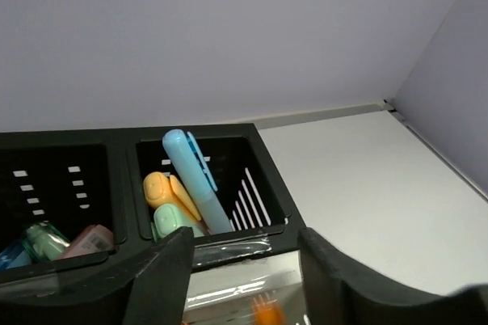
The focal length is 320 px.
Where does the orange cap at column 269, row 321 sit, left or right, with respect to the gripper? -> Right.
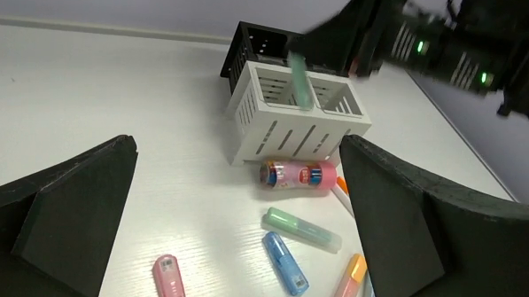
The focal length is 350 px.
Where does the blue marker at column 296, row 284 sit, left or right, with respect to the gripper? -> Right.
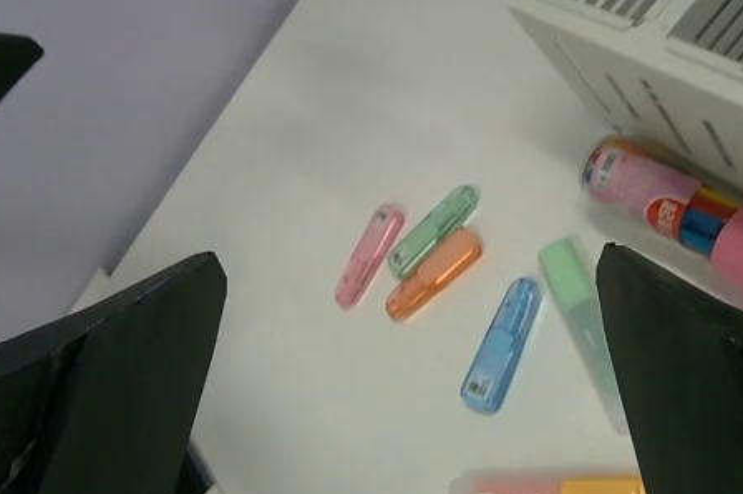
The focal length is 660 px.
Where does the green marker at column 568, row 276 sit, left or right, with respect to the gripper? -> Right.
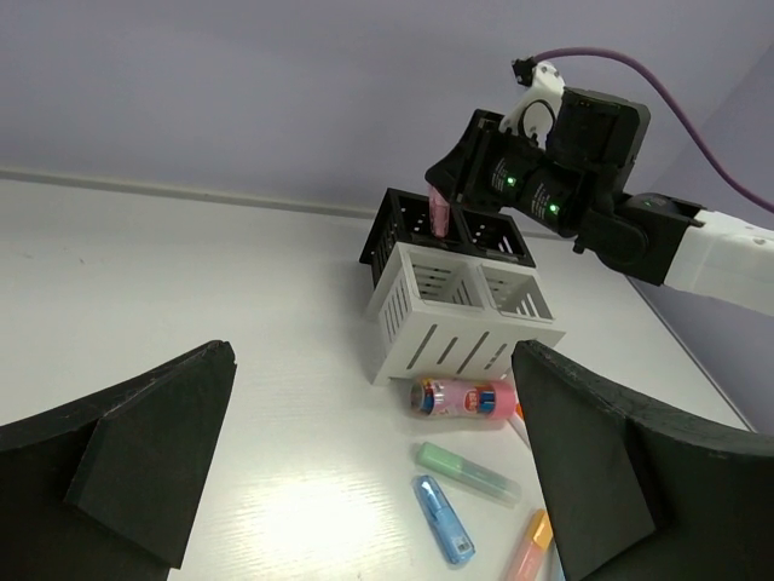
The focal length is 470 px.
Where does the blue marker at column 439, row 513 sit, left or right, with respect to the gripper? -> Right.
